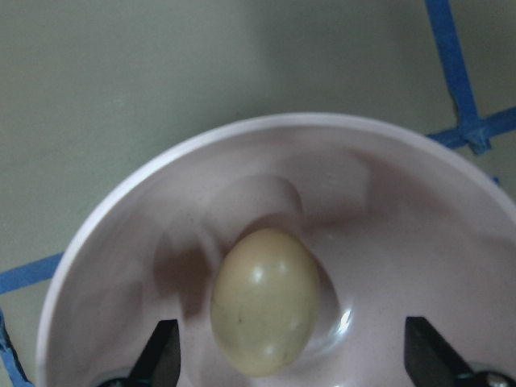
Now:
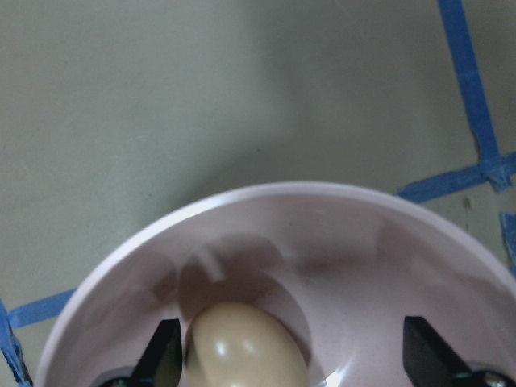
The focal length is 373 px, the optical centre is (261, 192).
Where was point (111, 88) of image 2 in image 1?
[89, 51]
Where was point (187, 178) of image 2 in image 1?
[166, 142]
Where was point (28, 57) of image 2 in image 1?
[5, 20]
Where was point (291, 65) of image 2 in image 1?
[269, 27]
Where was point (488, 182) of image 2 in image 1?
[467, 145]
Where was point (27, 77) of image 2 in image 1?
[5, 41]
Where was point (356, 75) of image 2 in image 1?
[335, 37]
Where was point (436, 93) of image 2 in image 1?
[415, 55]
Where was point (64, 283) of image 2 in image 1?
[45, 249]
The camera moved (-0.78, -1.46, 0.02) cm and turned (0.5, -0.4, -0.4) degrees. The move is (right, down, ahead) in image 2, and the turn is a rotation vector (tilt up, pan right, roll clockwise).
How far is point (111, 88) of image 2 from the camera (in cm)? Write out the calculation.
In image 1: (89, 51)
Lens distortion: small
Corrected for the turn = (89, 51) rotated by (-0.5, 0.4, 0.4) degrees = (94, 54)
Shift in y = 54 - 88 = -34 px
Pixels from centre = 54 - 192 = -138 px
Depth = (focal length × move down - pixels from centre × move ahead) / shift = (373 × (-1.46) - (-138) × 0.02) / (-34) = (-544.58 - (-2.76)) / (-34) = -541.82 / (-34) = 15.9 cm
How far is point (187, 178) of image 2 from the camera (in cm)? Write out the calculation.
In image 1: (166, 142)
Lens distortion: small
Corrected for the turn = (166, 142) rotated by (-0.5, 0.4, 0.4) degrees = (169, 145)
Shift in y = 145 - 178 = -33 px
Pixels from centre = 145 - 192 = -47 px
Depth = (focal length × move down - pixels from centre × move ahead) / shift = (373 × (-1.46) - (-47) × 0.02) / (-33) = (-544.58 - (-0.94)) / (-33) = -543.64 / (-33) = 16.5 cm
